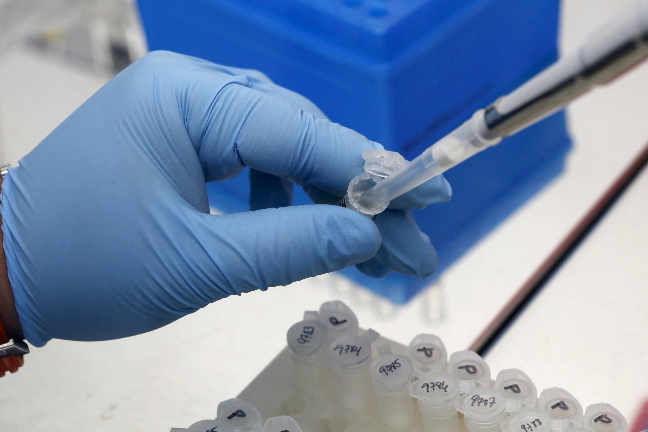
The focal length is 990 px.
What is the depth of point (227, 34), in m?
0.384
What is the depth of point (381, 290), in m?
0.380
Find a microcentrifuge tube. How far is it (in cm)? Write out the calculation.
Location: (309, 353)
Endpoints: (306, 311), (311, 394)
Apparent size = sqrt((311 - 306)^2 + (394 - 311)^2) = 83 px
Physical size: about 2.4 cm
Distance from the camera = focal length * physical size / apparent size = 990 * 2.4 / 83 = 28.6 cm
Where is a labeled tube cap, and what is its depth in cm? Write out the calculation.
Location: (435, 390)
Endpoints: (409, 389), (458, 390)
Apparent size = sqrt((458 - 409)^2 + (390 - 389)^2) = 49 px
Physical size: about 1.3 cm
Distance from the camera = focal length * physical size / apparent size = 990 * 1.3 / 49 = 26.3 cm
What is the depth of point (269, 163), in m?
0.287
